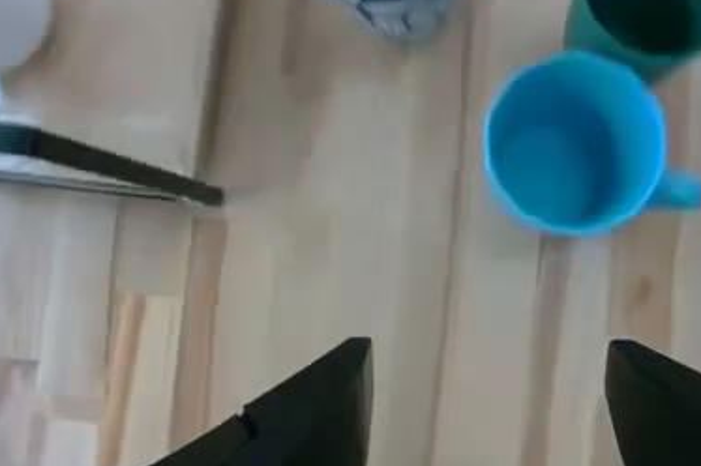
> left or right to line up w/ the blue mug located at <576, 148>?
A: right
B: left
A
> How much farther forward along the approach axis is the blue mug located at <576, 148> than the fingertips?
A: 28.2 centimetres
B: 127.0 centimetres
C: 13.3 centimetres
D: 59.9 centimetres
A
